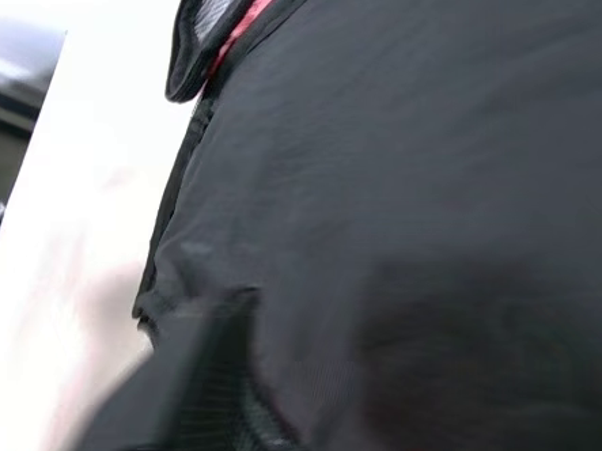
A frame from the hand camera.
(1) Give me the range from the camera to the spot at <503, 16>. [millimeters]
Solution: 115 millimeters.
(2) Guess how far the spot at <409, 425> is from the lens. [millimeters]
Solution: 98 millimeters.
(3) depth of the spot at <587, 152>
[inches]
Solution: 3.6 inches.
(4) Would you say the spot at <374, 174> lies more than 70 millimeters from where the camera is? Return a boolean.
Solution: True
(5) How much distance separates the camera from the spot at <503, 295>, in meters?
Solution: 0.090 meters.
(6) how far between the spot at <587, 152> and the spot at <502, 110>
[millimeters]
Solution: 21 millimeters.
